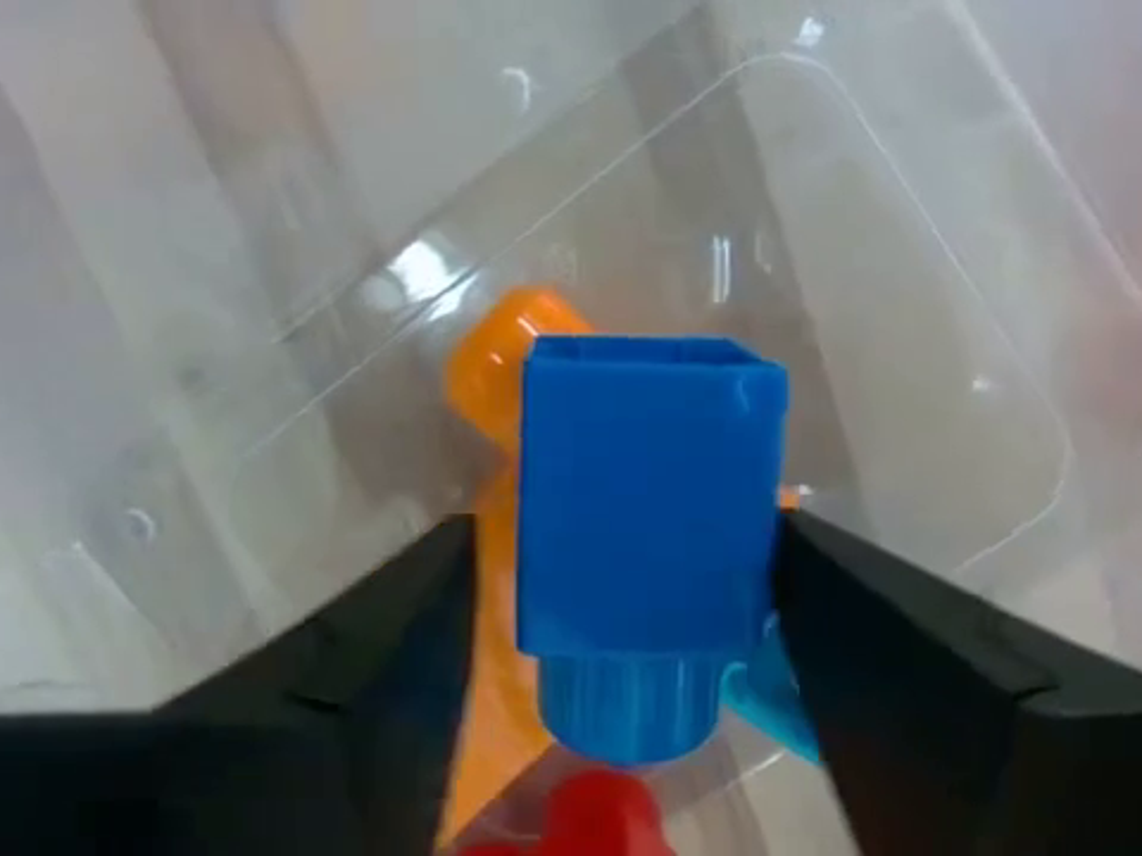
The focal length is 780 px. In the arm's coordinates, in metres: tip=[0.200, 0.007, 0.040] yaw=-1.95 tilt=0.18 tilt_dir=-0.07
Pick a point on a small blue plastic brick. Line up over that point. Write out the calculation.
Small blue plastic brick: at (653, 412)
Spot straight below the gripper: (643, 554)
Offset right in the image ≈ 0.001 m
Offset up in the image ≈ 0.023 m
Image right, in the arm's axes = (cos(yaw), sin(yaw)) = (cos(-1.95), sin(-1.95)) = (-0.370, -0.929)
Image up, in the arm's axes = (-sin(yaw), cos(yaw)) = (0.929, -0.370)
Move = offset right · image right + offset up · image up = 0.001 · (-0.370, -0.929) + 0.023 · (0.929, -0.370) = (0.021, -0.009) m
New position = tip + move = (0.200, 0.007) + (0.021, -0.009) = (0.221, -0.002) m
Length of the move = √(0.021² + (-0.009)²) = 0.023 m
Lined up before the move (within 0.02 m)? 0.023 ≥ 0.02, so no
